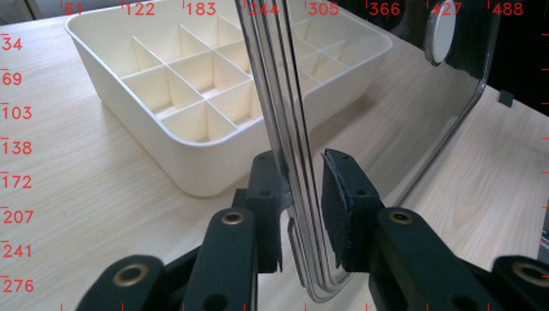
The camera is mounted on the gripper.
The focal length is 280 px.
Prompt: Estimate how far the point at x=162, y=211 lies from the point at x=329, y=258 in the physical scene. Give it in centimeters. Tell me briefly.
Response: 16.4 centimeters or so.

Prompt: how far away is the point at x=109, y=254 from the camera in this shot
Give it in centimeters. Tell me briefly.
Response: The depth is 20.0 centimeters.

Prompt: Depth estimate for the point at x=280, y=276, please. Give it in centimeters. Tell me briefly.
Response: Somewhere near 21.4 centimeters.

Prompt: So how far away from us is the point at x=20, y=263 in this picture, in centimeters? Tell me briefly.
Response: 18.7 centimeters, roughly.

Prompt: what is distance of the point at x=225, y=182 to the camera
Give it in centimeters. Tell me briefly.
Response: About 23.9 centimeters.

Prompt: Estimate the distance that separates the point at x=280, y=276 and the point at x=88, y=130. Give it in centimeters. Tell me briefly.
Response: About 22.1 centimeters apart.

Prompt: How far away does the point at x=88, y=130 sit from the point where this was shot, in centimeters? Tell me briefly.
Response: About 26.5 centimeters.

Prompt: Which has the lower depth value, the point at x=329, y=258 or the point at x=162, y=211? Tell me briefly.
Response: The point at x=329, y=258, I think.

